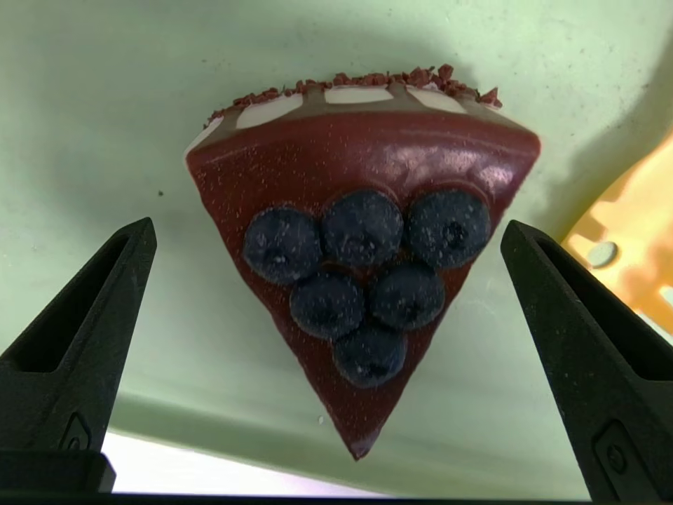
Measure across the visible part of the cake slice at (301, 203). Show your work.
Physical span ≈ 6.4 cm
Opposite edges: (193, 141), (457, 293)
Span in pixels = √((457 − 193)² + (293 − 141)²) = 305 px
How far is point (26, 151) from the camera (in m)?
0.134
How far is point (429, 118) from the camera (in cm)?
8.6
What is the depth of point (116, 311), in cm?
9.4
